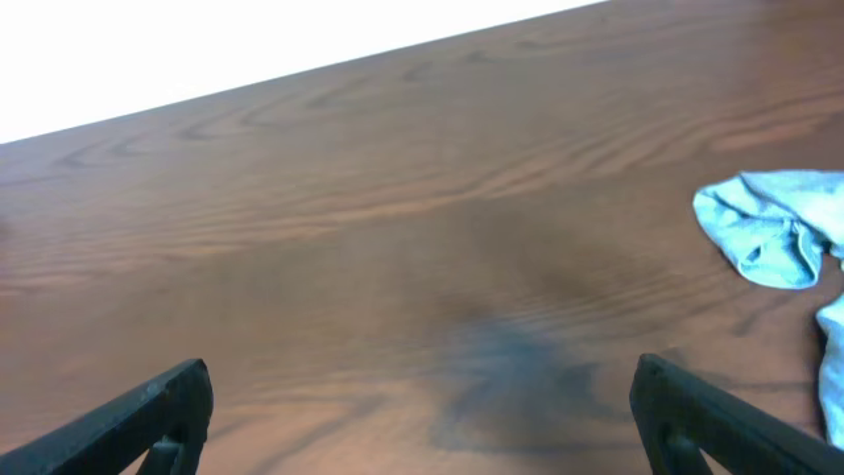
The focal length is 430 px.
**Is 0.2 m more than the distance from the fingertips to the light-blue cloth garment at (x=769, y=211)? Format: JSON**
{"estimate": false}

